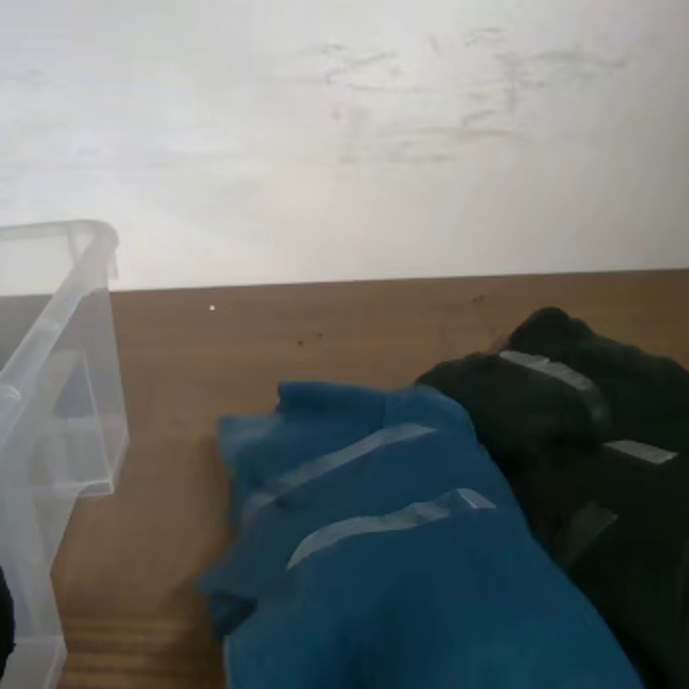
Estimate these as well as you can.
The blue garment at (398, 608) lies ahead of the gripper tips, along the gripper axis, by eight centimetres.
